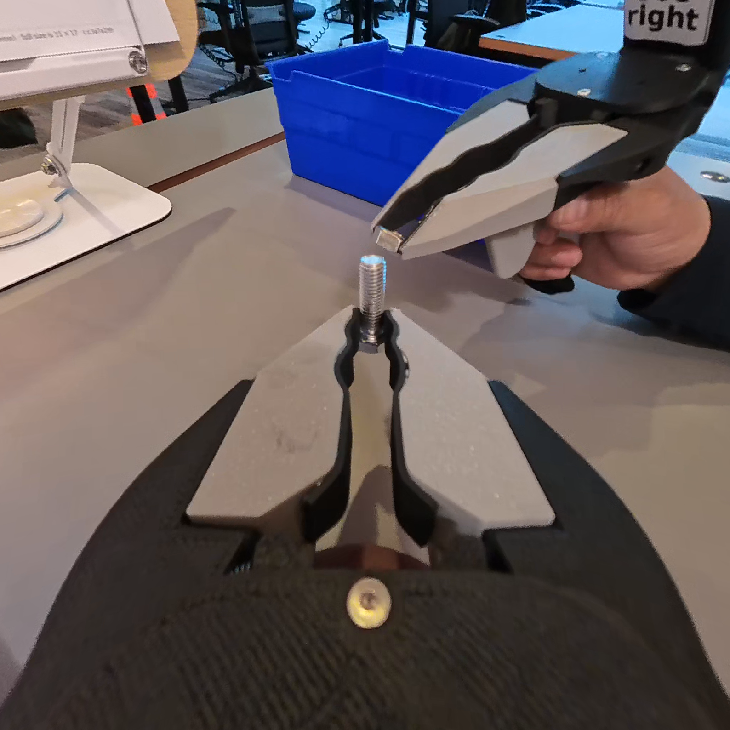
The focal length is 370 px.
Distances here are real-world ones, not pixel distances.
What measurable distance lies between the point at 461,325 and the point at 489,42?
1632 millimetres

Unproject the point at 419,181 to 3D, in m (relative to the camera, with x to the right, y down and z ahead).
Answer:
(0.024, -0.082, 0.159)

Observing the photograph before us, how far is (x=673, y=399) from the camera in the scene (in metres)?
0.233

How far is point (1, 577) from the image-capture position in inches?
6.28

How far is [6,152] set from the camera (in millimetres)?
2077

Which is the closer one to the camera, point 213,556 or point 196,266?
point 213,556

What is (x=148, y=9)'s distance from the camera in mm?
242

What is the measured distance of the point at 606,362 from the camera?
0.251m

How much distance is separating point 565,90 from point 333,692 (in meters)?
0.226

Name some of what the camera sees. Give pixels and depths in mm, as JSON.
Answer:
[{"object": "grey table", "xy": [170, 357], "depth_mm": 235}, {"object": "silver bolt", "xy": [372, 285], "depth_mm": 130}]

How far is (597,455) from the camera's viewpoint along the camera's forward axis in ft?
0.675

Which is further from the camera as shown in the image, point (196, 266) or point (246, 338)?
point (196, 266)

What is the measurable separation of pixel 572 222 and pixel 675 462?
0.485 feet

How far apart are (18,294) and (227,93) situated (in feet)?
10.687

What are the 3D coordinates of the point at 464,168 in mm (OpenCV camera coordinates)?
(47, -93, 167)

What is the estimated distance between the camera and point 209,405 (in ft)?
0.706

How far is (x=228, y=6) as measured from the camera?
6.997 ft

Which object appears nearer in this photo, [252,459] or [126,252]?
[252,459]
